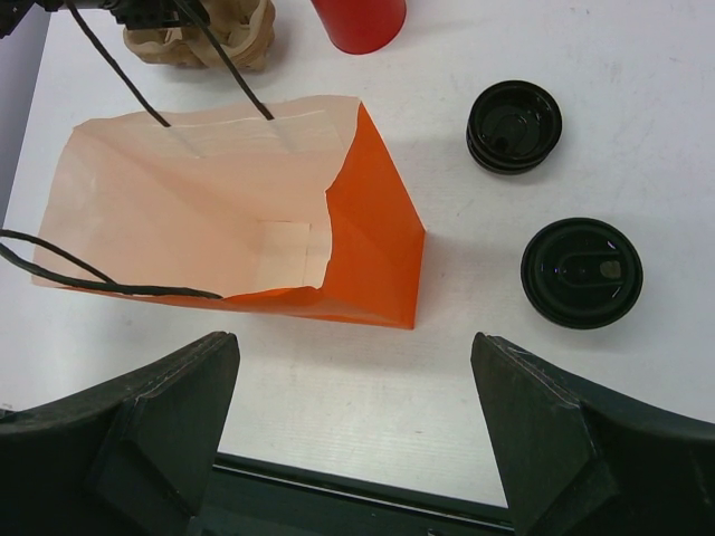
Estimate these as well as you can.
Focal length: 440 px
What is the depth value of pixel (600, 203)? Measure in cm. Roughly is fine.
44 centimetres.

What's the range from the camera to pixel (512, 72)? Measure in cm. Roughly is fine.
49 centimetres.

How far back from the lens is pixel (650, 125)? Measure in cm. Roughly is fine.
44 centimetres.

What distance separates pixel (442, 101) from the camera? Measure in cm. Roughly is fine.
51 centimetres.

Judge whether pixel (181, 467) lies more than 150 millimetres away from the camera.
No.

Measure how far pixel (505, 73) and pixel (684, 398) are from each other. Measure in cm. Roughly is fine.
37 centimetres.

